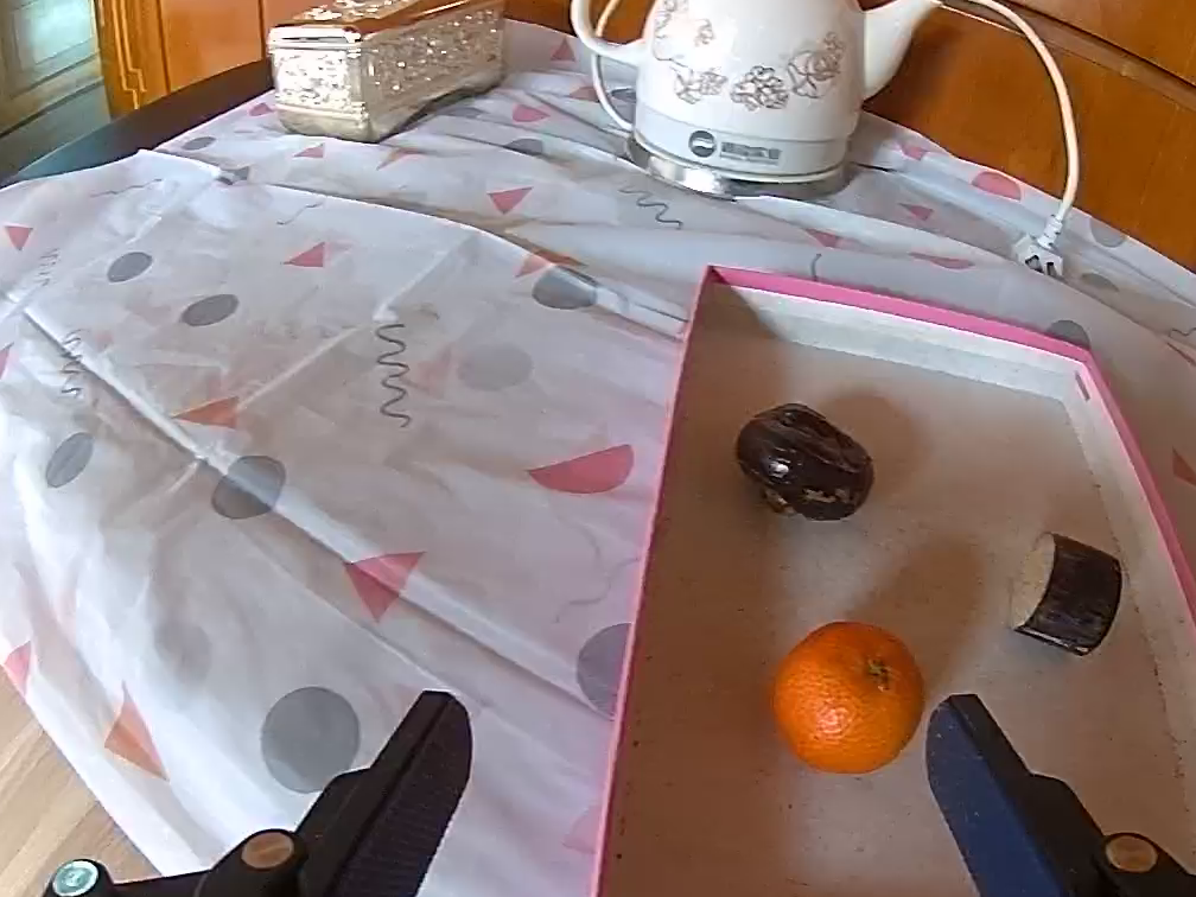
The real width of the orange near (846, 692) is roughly 3.8 centimeters.
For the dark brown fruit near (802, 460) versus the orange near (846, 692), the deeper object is the dark brown fruit.
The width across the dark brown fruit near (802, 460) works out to 4.5 centimeters.
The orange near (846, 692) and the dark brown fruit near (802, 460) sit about 8.3 centimeters from each other.
